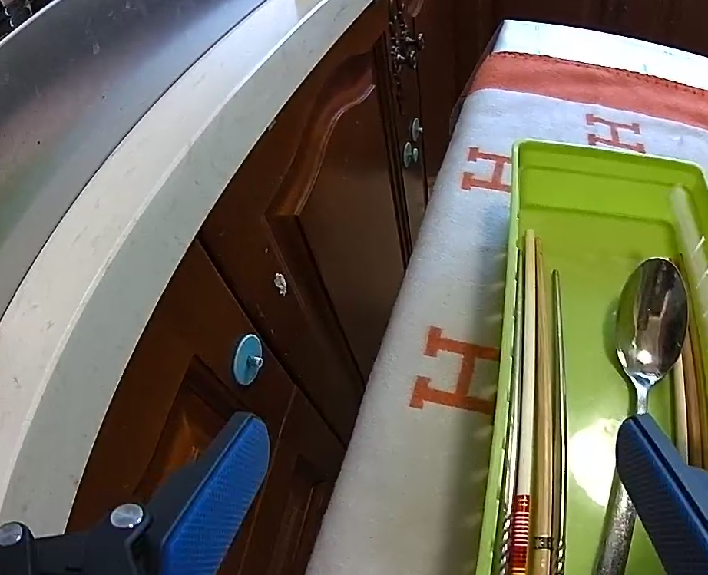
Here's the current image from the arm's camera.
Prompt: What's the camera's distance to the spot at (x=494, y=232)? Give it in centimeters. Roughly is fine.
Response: About 27 cm.

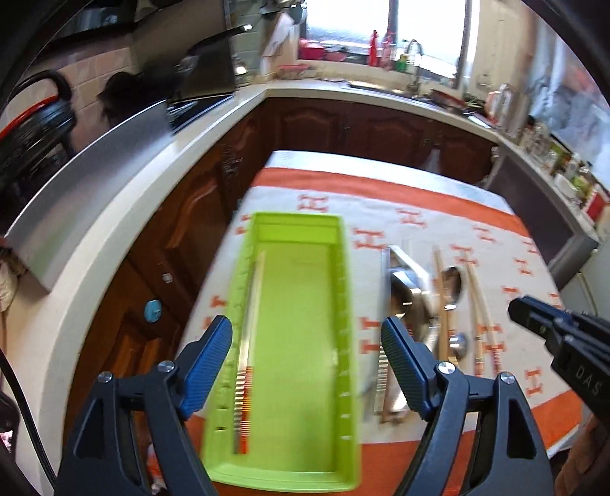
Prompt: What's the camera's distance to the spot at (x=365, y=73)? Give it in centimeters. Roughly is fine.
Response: About 103 cm.

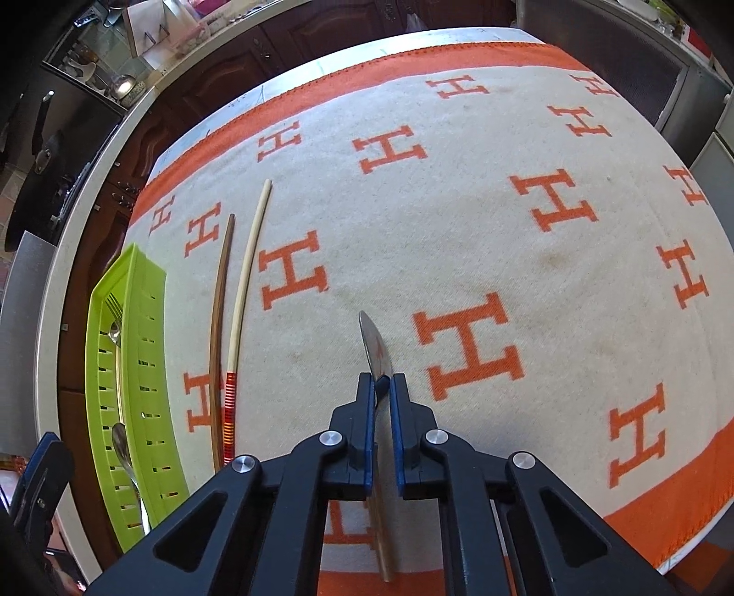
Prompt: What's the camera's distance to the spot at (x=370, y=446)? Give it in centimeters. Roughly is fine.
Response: About 8 cm.

